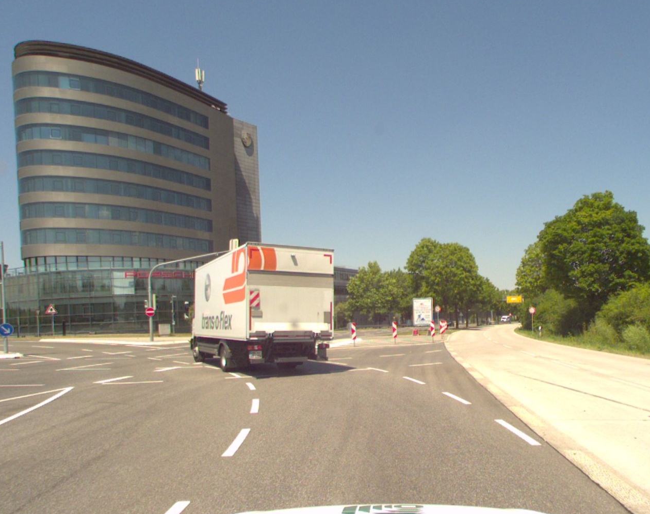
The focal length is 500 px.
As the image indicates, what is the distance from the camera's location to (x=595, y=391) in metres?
9.56

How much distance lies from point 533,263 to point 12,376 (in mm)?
62481

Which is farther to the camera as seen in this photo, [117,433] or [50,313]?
[50,313]

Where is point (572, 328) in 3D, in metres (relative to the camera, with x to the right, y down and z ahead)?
(22.10, 6.20, 41.98)

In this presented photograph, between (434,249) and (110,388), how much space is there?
63883 millimetres

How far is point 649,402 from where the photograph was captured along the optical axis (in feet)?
26.7

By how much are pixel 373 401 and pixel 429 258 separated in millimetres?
64642

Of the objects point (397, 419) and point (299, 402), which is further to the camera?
point (299, 402)

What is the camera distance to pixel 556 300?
50.3m

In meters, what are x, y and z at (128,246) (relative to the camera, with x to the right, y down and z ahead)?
(-27.95, -1.10, 76.68)

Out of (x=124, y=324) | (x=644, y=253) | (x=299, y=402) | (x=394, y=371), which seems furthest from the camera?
(x=124, y=324)

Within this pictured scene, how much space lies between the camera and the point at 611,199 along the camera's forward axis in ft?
124

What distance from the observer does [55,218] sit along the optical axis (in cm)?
7303

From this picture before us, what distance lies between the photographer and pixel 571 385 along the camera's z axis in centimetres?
1052

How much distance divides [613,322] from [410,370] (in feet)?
76.2

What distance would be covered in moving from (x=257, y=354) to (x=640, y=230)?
34.4 metres

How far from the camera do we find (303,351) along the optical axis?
14.2 m

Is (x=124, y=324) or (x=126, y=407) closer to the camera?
(x=126, y=407)

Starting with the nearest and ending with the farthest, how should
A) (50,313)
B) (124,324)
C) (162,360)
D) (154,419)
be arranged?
(154,419)
(162,360)
(50,313)
(124,324)

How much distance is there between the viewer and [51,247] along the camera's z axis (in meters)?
72.6

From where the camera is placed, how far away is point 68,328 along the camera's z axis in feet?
216

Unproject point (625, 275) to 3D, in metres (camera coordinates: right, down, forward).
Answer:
(22.51, 1.36, 35.28)

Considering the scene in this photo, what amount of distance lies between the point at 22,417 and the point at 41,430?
1466mm
